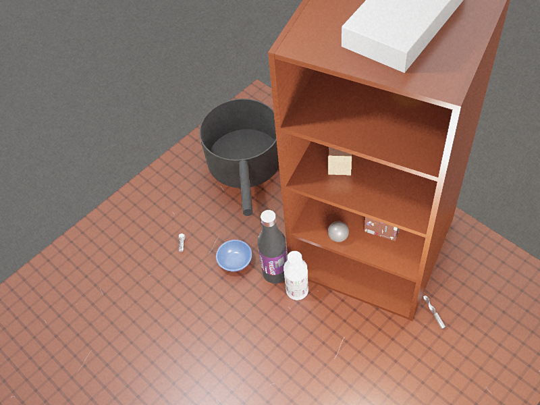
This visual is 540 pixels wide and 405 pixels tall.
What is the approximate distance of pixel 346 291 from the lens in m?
1.551

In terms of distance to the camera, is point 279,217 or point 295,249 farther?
point 279,217

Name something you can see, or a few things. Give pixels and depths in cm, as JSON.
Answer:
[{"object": "bowl", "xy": [233, 255], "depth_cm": 163.2}, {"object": "bottle", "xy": [272, 249], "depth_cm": 146.9}, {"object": "pot", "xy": [240, 140], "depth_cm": 183.2}]

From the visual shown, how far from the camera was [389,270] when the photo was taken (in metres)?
1.386

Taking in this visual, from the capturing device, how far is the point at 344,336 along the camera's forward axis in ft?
4.925

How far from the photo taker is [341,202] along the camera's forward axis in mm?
1284

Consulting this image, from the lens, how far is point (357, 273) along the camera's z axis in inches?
62.02

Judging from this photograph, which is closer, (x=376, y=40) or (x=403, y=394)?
(x=376, y=40)

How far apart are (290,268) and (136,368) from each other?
15.53 inches

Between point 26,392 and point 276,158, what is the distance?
780 millimetres

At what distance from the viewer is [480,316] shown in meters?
1.505

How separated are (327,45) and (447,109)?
0.263 m

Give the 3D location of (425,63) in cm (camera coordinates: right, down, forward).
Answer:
(22.5, -20.1, 100.8)

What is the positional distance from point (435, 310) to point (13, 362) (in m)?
0.925

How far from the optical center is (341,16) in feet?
3.535

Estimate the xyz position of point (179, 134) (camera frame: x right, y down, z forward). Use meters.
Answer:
(-0.379, -0.285, 2.933)

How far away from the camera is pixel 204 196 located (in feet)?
5.715
